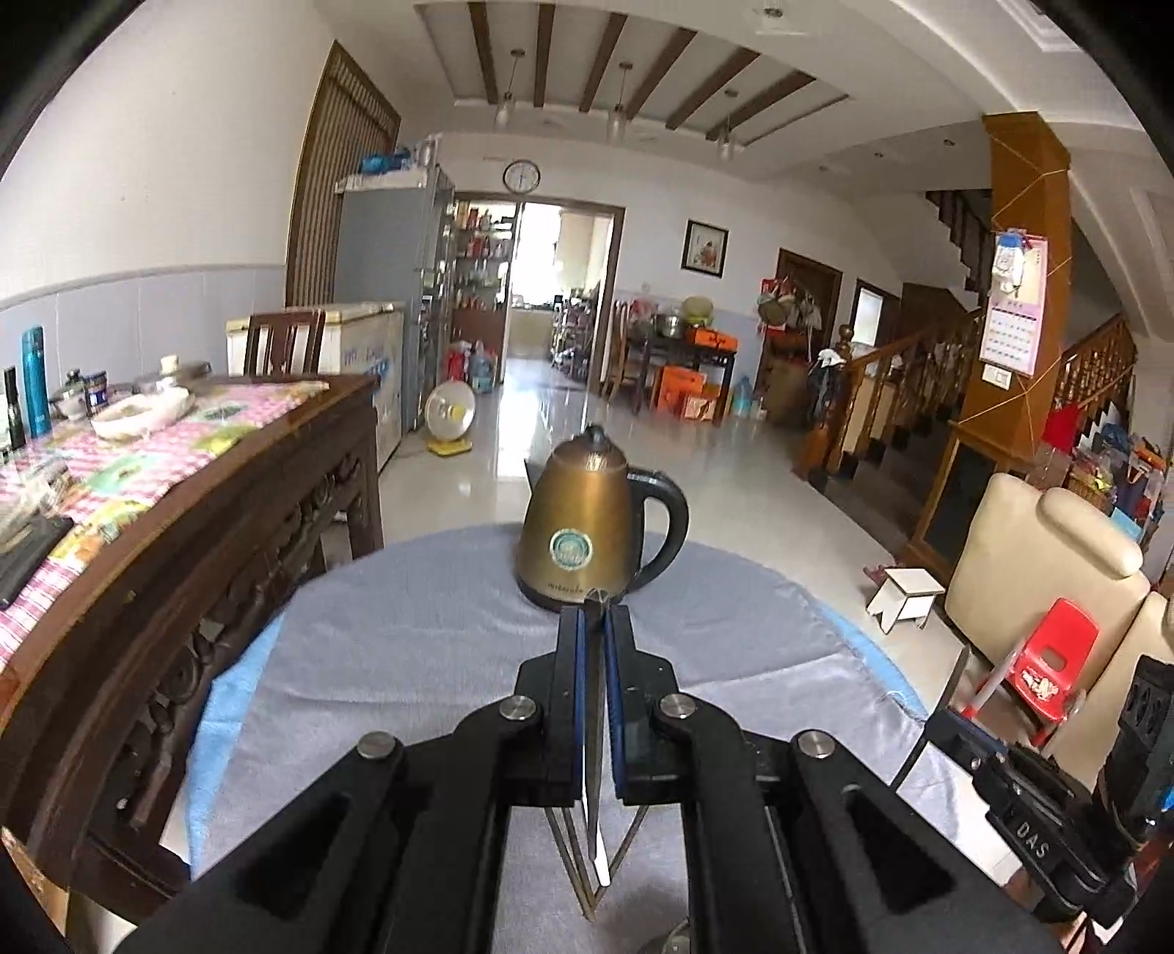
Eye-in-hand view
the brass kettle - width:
22.7 centimetres
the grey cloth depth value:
49.7 centimetres
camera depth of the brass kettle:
53.5 centimetres
